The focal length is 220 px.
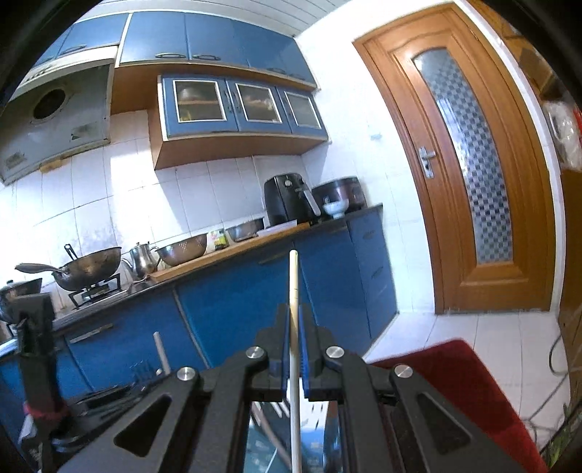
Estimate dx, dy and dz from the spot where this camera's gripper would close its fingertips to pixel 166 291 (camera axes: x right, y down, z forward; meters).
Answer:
(-0.350, 0.072, 0.417)

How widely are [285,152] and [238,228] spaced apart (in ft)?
2.605

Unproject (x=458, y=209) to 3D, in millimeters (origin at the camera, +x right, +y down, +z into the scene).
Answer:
(942, -249, 987)

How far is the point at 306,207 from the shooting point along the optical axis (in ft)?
3.777

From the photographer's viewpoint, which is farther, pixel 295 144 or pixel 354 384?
pixel 295 144

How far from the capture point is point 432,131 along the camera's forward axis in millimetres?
942

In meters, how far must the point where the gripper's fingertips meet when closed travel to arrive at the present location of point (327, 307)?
0.882

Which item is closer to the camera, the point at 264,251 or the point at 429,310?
the point at 264,251

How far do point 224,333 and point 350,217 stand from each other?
810 mm

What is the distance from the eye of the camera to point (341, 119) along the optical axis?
132.8 centimetres

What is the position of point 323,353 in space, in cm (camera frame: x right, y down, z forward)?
(1.3, 4.0, 8.3)

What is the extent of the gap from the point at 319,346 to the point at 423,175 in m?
1.341

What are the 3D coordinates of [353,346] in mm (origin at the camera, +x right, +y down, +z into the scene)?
(326, 495, 1085)

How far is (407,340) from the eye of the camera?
1.156 metres

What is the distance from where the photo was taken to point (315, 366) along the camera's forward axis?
3.01 inches

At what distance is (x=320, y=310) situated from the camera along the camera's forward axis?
93.9 centimetres

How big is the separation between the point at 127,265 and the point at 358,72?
177.9cm

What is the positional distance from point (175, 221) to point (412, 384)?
1.192 meters

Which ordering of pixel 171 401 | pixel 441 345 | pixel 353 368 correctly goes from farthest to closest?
pixel 441 345, pixel 353 368, pixel 171 401

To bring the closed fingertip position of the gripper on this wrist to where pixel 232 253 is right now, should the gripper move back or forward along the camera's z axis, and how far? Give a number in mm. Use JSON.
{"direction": "forward", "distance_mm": 542}

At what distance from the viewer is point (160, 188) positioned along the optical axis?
3.250 ft

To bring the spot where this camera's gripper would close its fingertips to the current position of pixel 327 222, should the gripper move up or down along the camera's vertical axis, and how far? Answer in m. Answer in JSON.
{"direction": "up", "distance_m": 0.169}

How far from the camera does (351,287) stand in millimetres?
1096

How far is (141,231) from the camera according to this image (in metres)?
0.918

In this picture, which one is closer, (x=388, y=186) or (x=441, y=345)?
(x=441, y=345)

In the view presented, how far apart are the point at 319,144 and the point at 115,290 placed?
61.03 inches

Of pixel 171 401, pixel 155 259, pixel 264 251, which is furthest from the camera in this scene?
pixel 155 259
